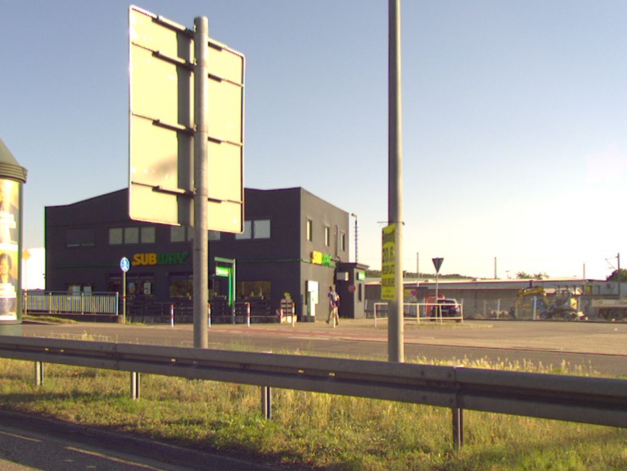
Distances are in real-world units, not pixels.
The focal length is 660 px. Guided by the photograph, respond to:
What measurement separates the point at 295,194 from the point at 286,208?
36.1 inches

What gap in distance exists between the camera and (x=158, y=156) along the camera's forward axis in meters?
9.81

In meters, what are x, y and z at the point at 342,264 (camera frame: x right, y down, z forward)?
(1.88, 1.89, 43.68)

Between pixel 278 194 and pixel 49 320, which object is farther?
pixel 278 194

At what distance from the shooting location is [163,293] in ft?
130

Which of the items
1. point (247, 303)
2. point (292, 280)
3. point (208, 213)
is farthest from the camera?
point (292, 280)

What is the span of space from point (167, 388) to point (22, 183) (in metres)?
10.3

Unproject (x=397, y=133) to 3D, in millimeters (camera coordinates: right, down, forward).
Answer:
(1019, -1216, 8441)

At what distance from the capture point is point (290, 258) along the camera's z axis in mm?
36984

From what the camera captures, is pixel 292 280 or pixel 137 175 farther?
pixel 292 280

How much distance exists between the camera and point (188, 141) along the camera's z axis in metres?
10.4

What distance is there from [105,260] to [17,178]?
84.1 ft

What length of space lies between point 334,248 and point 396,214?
118 feet

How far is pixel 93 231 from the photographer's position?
136 feet

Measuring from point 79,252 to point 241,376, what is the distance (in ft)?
126

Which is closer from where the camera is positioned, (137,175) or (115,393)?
(115,393)

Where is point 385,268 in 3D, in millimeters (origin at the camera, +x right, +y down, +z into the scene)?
(898, 411, 8396)

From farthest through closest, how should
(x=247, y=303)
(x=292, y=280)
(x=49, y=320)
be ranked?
(x=292, y=280)
(x=247, y=303)
(x=49, y=320)

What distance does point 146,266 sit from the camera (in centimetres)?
3974

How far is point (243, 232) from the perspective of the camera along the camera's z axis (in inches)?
448

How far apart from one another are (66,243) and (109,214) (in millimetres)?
3702

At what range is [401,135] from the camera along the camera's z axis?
842 cm

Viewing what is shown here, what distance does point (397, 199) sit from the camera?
832cm
